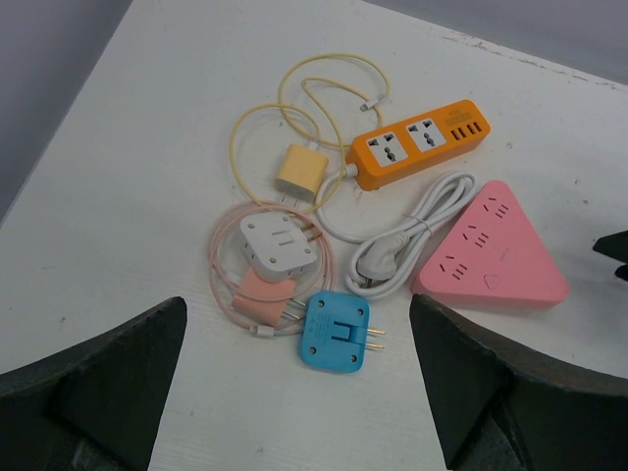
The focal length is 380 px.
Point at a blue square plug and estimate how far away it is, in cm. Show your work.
Pixel: (337, 333)
Edge pixels: (328, 370), (341, 292)
Span in pixels = sqrt((341 - 328)^2 + (370 - 292)^2) = 79 px
Actual span ≈ 6.5 cm
Depth = focal length * actual span / span in pixels = 380 * 6.5 / 79 = 31.3 cm
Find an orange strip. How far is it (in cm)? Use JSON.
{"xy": [417, 141], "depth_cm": 39.0}
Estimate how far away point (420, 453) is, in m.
0.318
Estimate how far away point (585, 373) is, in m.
0.076
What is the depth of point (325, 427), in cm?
31.3
